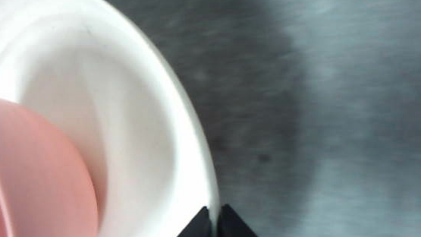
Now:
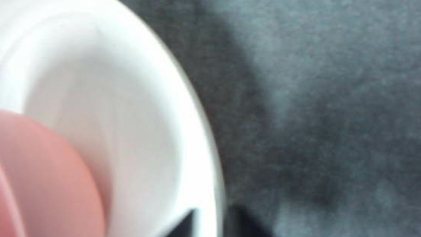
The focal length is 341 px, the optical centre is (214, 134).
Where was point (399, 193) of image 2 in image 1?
[209, 73]
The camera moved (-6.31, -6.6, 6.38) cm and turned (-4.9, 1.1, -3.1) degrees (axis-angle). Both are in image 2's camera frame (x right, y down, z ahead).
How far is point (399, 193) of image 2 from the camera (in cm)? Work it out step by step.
Same point in image 1: (209, 73)
Lens distortion: small
Corrected for the turn = (209, 73) rotated by (4.9, -1.1, 3.1) degrees = (206, 42)
Shift in x = 206 - 399 = -193 px
Pixels from centre = 206 - 214 = -8 px
Depth = (focal length × move right - pixels from centre × move ahead) / shift = (341 × (-6.31) - (-8) × 6.38) / (-193) = (-2151.71 - (-51.04)) / (-193) = -2100.67 / (-193) = 10.9 cm
